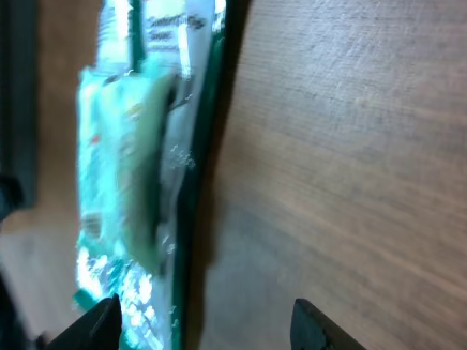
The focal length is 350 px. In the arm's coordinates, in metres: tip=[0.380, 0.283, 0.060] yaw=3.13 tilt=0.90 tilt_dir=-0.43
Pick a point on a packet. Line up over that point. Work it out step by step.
Packet: at (148, 88)
Where the gripper would land: (335, 262)
Gap right in the picture ≈ -0.092 m
Gap up in the picture ≈ 0.077 m
Picture right, in the arm's axes = (cos(yaw), sin(yaw)) = (cos(3.13), sin(3.13)) = (-1.000, 0.012)
Picture up, in the arm's axes = (-sin(yaw), cos(yaw)) = (-0.012, -1.000)
Move = gap right × picture right + gap up × picture up = -0.092 × (-1.000, 0.012) + 0.077 × (-0.012, -1.000) = (0.091, -0.078) m
Target = tip + move = (0.380, 0.283) + (0.091, -0.078) = (0.471, 0.205) m
Distance to move = √(0.091² + (-0.078)²) = 0.120 m
Already lined up (within 0.02 m)? 0.120 ≥ 0.02, so no
